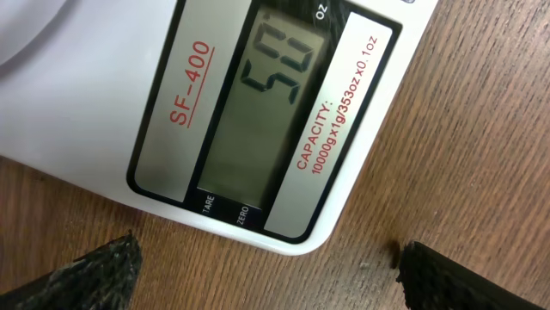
**How far laterally do the gripper fingers have to travel to be aligned with the scale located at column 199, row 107 (mm)? Digits only. Positive means right.**
-19

**I want to know how far the scale is from the camera. Answer in mm. Digits only.**
74

